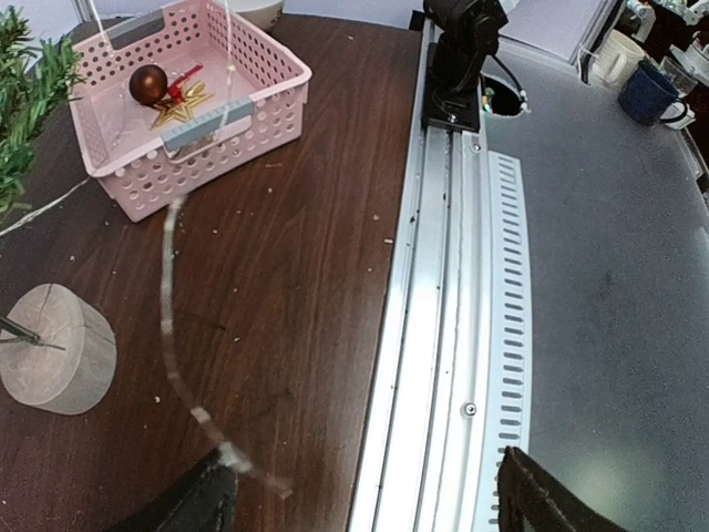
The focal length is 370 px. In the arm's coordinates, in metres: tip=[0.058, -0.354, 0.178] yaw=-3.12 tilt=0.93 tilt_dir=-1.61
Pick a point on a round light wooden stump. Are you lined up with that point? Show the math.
Round light wooden stump: pixel (45, 377)
Where the gripper would land if lowered vertically: (345, 466)
Error right in the picture ≈ -0.214 m
Error up in the picture ≈ 0.029 m
Picture right, in the arm's axes = (cos(yaw), sin(yaw)) = (cos(-3.12), sin(-3.12)) = (-1.000, -0.022)
Picture up, in the arm's axes = (-sin(yaw), cos(yaw)) = (0.022, -1.000)
Move = error right × picture right + error up × picture up = -0.214 × (-1.000, -0.022) + 0.029 × (0.022, -1.000) = (0.215, -0.024) m
New position = tip + move = (0.058, -0.354) + (0.215, -0.024) = (0.273, -0.378) m
Length of the move = √(0.215² + (-0.024)²) = 0.216 m
Lined up (within 0.02 m)? 0.216 ≥ 0.02, so no
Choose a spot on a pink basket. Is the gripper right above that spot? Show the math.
Pink basket: pixel (146, 166)
Where the gripper would land if lowered vertically: (345, 466)
Error right in the picture ≈ -0.173 m
Error up in the picture ≈ 0.203 m
Picture right, in the arm's axes = (cos(yaw), sin(yaw)) = (cos(-3.12), sin(-3.12)) = (-1.000, -0.022)
Picture up, in the arm's axes = (-sin(yaw), cos(yaw)) = (0.022, -1.000)
Move = error right × picture right + error up × picture up = -0.173 × (-1.000, -0.022) + 0.203 × (0.022, -1.000) = (0.177, -0.199) m
New position = tip + move = (0.058, -0.354) + (0.177, -0.199) = (0.235, -0.553) m
Length of the move = √(0.177² + (-0.199)²) = 0.266 m
Lined up (within 0.02 m)? 0.266 ≥ 0.02, so no
